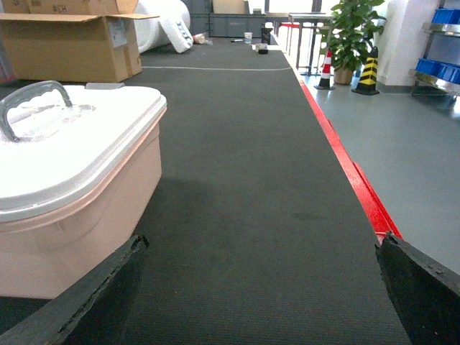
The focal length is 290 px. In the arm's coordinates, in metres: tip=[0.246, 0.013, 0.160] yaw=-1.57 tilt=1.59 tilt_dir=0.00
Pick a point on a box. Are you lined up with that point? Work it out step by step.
Box: pixel (80, 208)
Where the gripper would land if it went straight down: below the image
Offset right in the image ≈ -0.140 m
Offset up in the image ≈ 0.117 m
Image right, in the arm's axes = (cos(yaw), sin(yaw)) = (cos(-1.57), sin(-1.57)) = (0.001, -1.000)
Image up, in the arm's axes = (-sin(yaw), cos(yaw)) = (1.000, 0.001)
Move = offset right × image right + offset up × image up = -0.140 × (0.001, -1.000) + 0.117 × (1.000, 0.001) = (0.117, 0.140) m
Goal = tip + move = (0.246, 0.013) + (0.117, 0.140) = (0.363, 0.153) m
Length of the move = √(0.117² + 0.140²) = 0.182 m
Lined up (within 0.02 m)? 0.182 ≥ 0.02, so no
